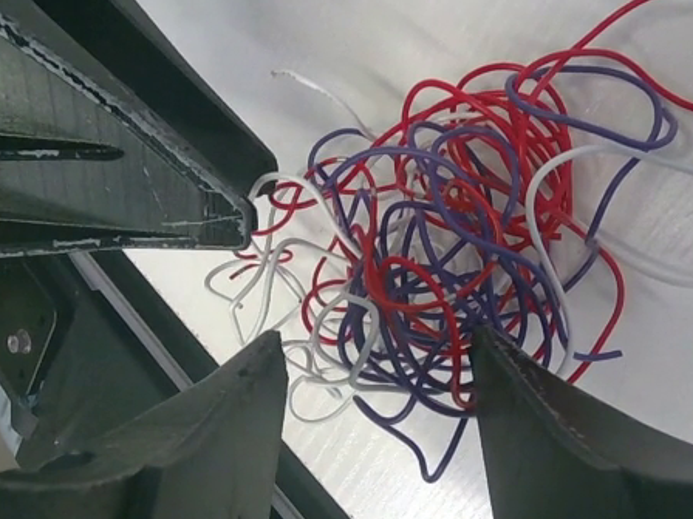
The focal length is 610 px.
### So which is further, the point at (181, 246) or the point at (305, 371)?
The point at (305, 371)

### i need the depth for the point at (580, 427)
83mm

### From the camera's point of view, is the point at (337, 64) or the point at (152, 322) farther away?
The point at (152, 322)

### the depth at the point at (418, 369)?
161mm

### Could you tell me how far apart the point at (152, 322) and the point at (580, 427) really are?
245mm

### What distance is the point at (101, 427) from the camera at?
313mm

